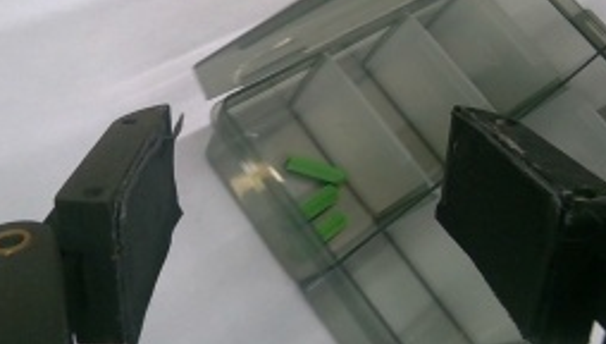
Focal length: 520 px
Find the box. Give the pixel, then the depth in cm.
(x=409, y=285), 21 cm
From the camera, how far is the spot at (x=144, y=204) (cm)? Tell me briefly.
The depth is 8 cm.
